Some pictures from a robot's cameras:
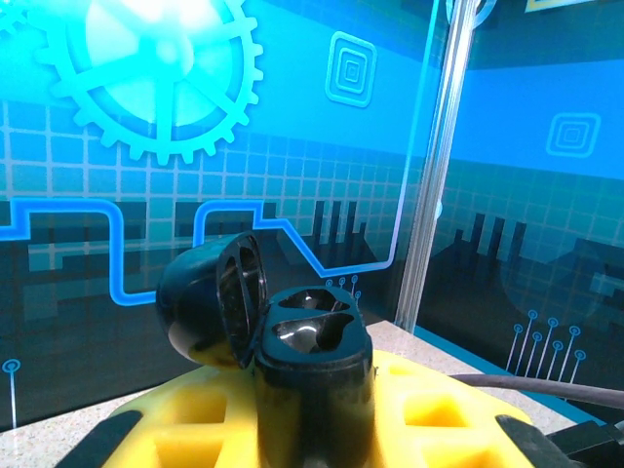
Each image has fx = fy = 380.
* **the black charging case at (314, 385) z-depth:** 0.06 m
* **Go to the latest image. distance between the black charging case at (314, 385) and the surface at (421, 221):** 0.88 m
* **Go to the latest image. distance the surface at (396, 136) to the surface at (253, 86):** 0.35 m
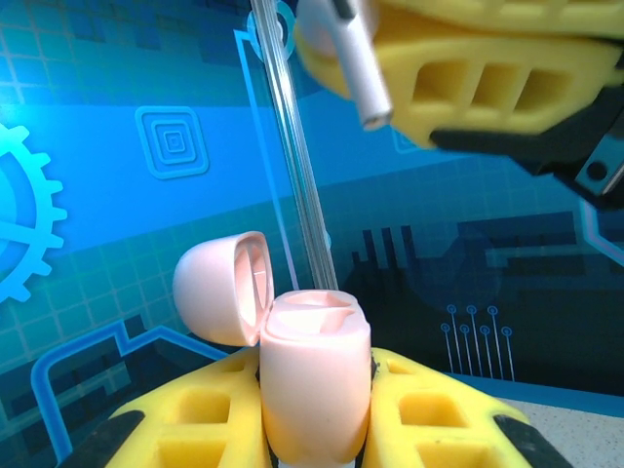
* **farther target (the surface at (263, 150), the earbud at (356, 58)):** the surface at (263, 150)
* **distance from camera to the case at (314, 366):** 0.06 m
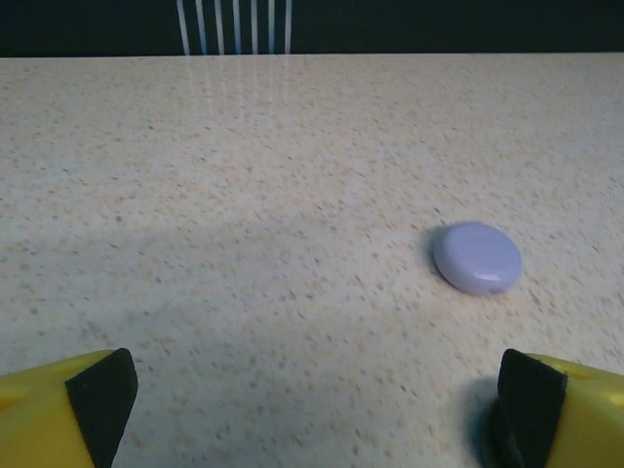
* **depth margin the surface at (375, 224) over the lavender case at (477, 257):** 0.04 m
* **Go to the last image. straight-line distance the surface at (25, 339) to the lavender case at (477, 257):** 0.24 m
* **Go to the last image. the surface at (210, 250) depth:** 0.23 m
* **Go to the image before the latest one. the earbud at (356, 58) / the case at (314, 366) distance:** 0.05 m
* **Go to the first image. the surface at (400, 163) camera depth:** 0.83 m
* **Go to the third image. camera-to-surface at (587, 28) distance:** 0.50 m
